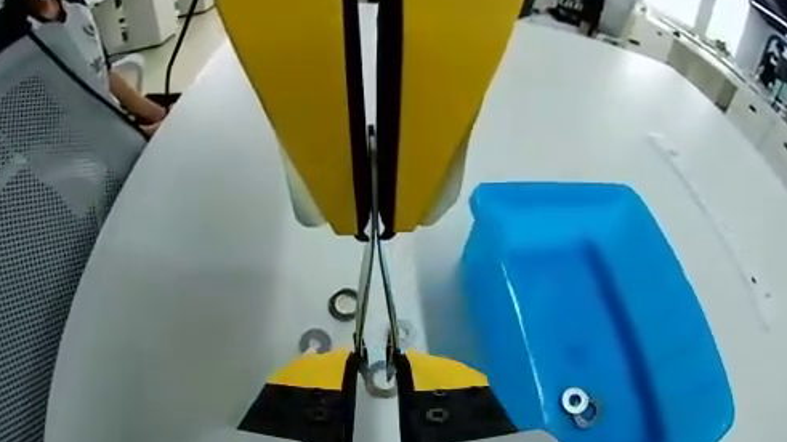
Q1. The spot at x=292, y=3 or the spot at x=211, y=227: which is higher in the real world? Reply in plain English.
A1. Of the spot at x=292, y=3 and the spot at x=211, y=227, the spot at x=292, y=3 is higher.

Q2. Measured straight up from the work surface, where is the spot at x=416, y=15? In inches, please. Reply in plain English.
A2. Relative to the work surface, the height of the spot at x=416, y=15 is 5.9 in.

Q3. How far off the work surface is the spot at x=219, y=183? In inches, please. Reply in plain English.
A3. Measured up from the work surface, the spot at x=219, y=183 is at 0.0 in.

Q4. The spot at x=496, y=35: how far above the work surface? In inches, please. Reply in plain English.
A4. The spot at x=496, y=35 is 5.8 in above the work surface.

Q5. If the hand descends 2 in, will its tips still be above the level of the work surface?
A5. No

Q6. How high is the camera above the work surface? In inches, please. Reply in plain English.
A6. The camera is 6.4 in above the work surface.

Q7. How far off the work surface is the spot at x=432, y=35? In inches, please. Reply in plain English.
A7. Measured up from the work surface, the spot at x=432, y=35 is at 5.8 in.

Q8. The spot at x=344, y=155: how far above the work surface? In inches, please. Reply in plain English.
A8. Measured up from the work surface, the spot at x=344, y=155 is at 5.1 in.

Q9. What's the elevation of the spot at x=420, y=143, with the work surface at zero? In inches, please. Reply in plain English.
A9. The spot at x=420, y=143 is 5.2 in above the work surface.

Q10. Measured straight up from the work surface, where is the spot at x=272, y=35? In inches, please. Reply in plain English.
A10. Relative to the work surface, the height of the spot at x=272, y=35 is 5.8 in.

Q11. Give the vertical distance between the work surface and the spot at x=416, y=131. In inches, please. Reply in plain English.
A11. The spot at x=416, y=131 is 5.2 in above the work surface.

